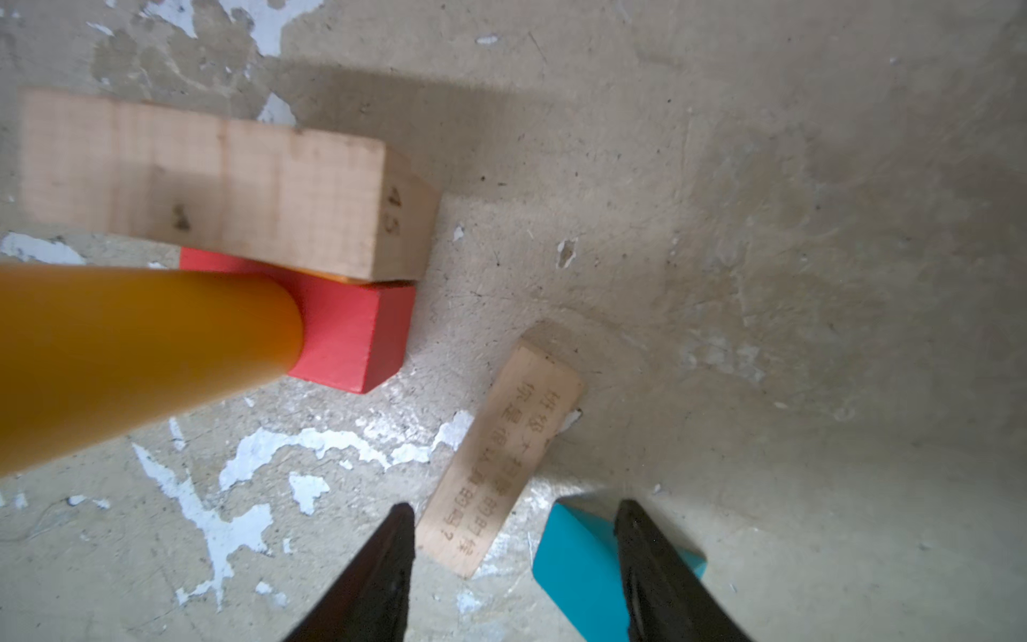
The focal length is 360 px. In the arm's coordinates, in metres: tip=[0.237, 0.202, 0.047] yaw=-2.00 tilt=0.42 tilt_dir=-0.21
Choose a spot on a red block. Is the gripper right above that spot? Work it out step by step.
Red block: pixel (354, 317)
Going straight down, the gripper lands at: (517, 474)
Offset right in the picture ≈ -0.043 m
Offset up in the picture ≈ 0.051 m
Picture right, in the arm's axes = (cos(yaw), sin(yaw)) = (cos(-2.00), sin(-2.00)) = (-0.416, -0.909)
Picture up, in the arm's axes = (-sin(yaw), cos(yaw)) = (0.909, -0.416)
Move = offset right × picture right + offset up × picture up = -0.043 × (-0.416, -0.909) + 0.051 × (0.909, -0.416) = (0.064, 0.018) m
New position = tip + move = (0.237, 0.202) + (0.064, 0.018) = (0.301, 0.220) m
Length of the move = √(0.064² + 0.018²) = 0.066 m
Lined up (within 0.02 m)? 0.066 ≥ 0.02, so no
